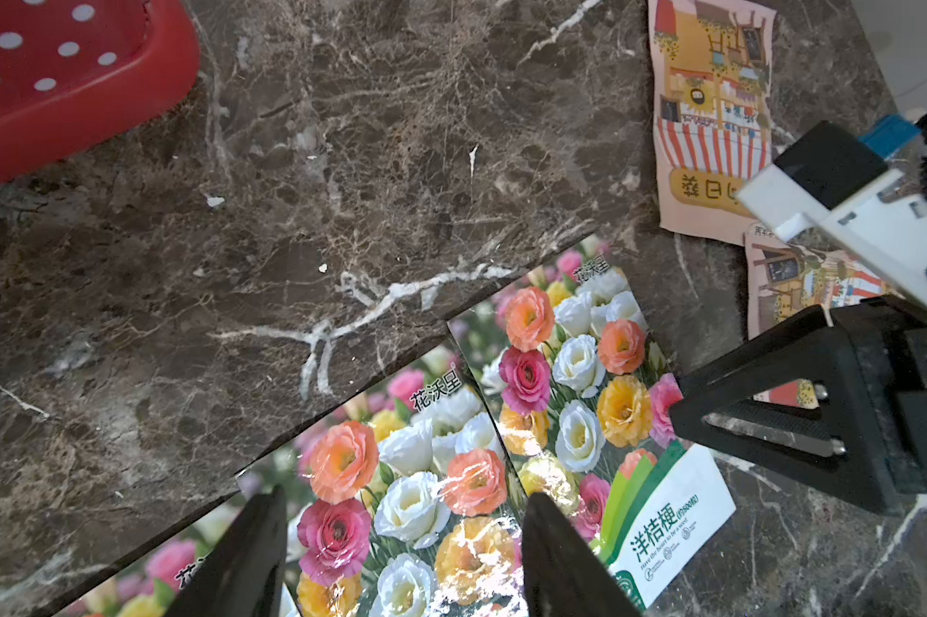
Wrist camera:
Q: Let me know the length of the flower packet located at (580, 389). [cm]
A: 17.6 centimeters
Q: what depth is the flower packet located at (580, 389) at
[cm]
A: 24.8 centimeters
